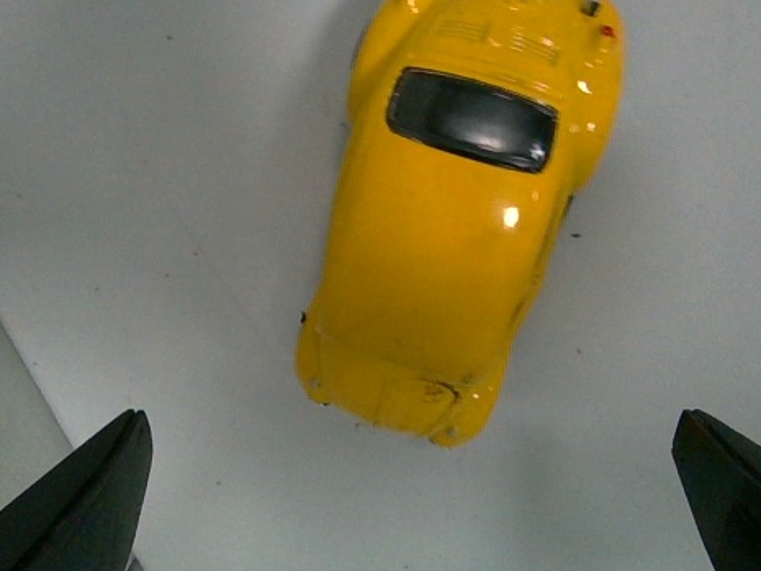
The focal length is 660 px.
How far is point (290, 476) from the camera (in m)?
0.203
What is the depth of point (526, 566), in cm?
19.3
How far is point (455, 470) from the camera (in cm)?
18.3
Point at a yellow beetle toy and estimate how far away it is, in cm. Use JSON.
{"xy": [457, 203], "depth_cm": 10.3}
